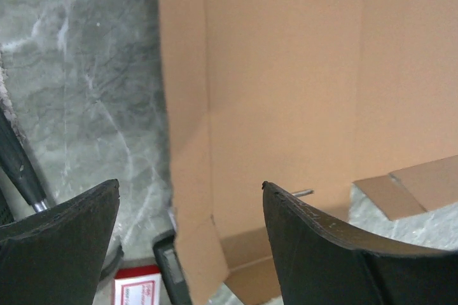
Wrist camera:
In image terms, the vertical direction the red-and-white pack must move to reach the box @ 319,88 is up.
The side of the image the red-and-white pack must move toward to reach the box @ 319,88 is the right.
